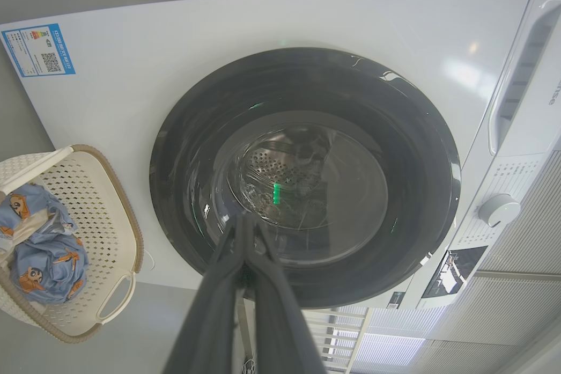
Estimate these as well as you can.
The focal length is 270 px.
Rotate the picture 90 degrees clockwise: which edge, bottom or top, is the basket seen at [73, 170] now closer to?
top

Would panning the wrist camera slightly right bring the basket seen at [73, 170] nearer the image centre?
no

